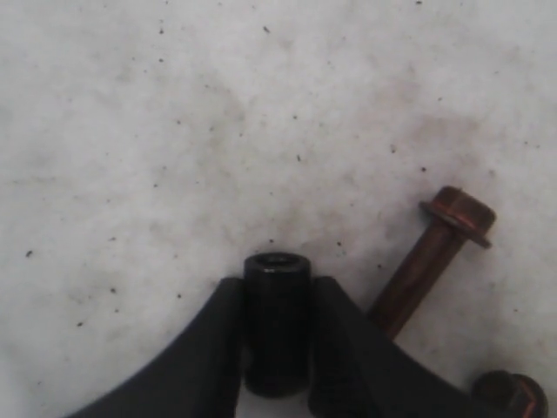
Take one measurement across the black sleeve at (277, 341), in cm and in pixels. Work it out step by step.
Actual span ≈ 3.6 cm
Opposite edges: (277, 397), (278, 252)
Span in the image = √((278 − 277)² + (397 − 252)²) = 145 px
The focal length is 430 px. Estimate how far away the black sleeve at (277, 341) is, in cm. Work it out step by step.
Depth = focal length × actual span / span in the image = 430 × 3.6 / 145 = 10.7 cm
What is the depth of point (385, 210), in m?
0.124
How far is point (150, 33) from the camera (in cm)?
11.6
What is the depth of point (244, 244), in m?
0.123
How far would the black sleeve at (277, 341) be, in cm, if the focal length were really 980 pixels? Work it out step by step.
Depth = focal length × actual span / span in the image = 980 × 3.6 / 145 = 24.3 cm
